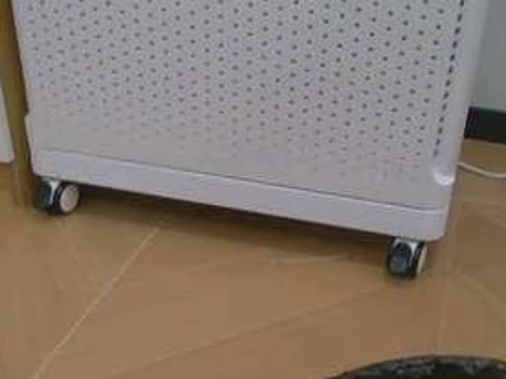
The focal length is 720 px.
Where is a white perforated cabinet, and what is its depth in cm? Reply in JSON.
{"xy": [252, 19], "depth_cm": 79.5}
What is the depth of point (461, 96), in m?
0.791
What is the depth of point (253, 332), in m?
0.823
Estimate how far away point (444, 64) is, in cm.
76.9
